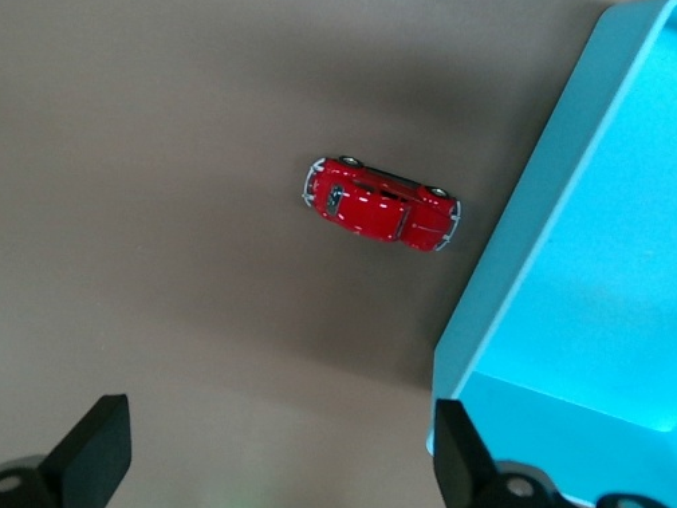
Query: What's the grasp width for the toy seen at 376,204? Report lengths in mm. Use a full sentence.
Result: A grasp on the toy seen at 376,204 requires a jaw opening of about 50 millimetres.
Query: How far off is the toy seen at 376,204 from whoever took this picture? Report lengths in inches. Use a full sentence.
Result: From where the picture was taken, the toy seen at 376,204 is about 14.3 inches away.
